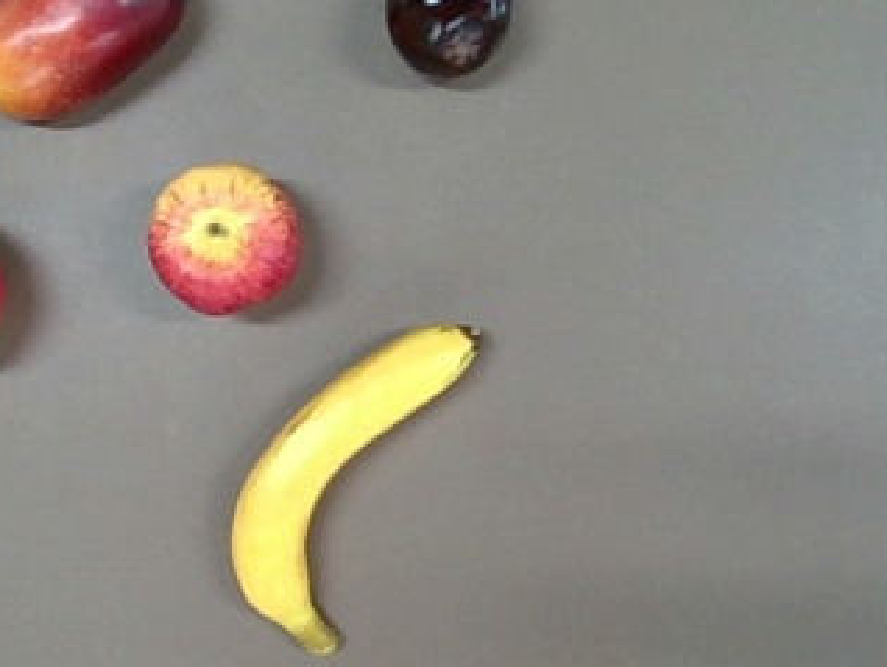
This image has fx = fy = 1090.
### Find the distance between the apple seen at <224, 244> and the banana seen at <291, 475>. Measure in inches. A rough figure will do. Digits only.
5

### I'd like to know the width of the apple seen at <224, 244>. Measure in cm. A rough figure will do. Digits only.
7

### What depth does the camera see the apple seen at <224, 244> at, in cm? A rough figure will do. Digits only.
51

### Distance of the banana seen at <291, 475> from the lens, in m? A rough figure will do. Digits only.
0.55

